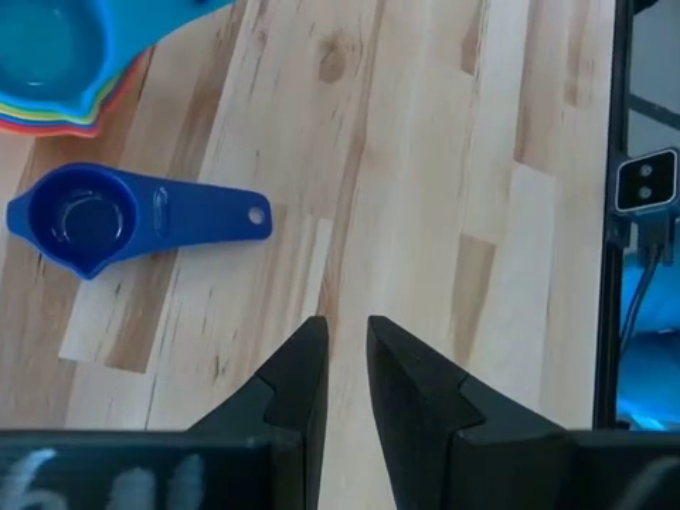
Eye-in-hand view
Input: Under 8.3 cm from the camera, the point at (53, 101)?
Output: nope
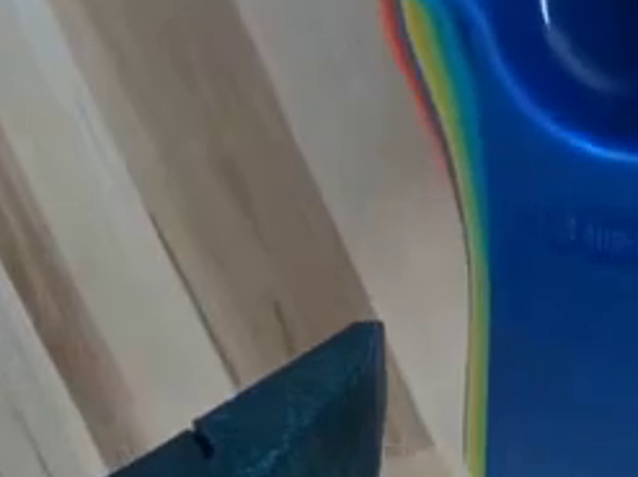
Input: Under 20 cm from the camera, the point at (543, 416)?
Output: yep
